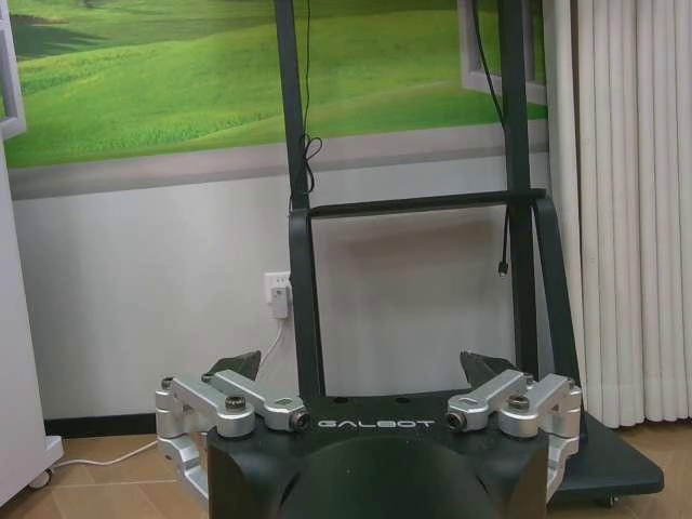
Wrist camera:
Question: Tell me how far into the scene the spot at pixel (224,58) sits, measured from the camera. Round it. Don't use digits.
Answer: forty-three inches

Question: what is distance of the spot at pixel (650,36) to the camera
Round it. Don't use digits.
Answer: thirty-six inches

Question: The spot at pixel (393,174) closer than 70 inches to the lens? Return a boolean.
Answer: true

Question: The spot at pixel (650,36) to the spot at pixel (390,22), how far? Round it. Don't use digits.
Answer: twenty-three inches

Question: Please give distance of the spot at pixel (331,90) from the spot at pixel (224,58). Round it. Don't use digits.
Answer: eleven inches

Question: What's the distance from my viewpoint to the spot at pixel (390,22)? Round it. Don't use digits.
Answer: forty-two inches

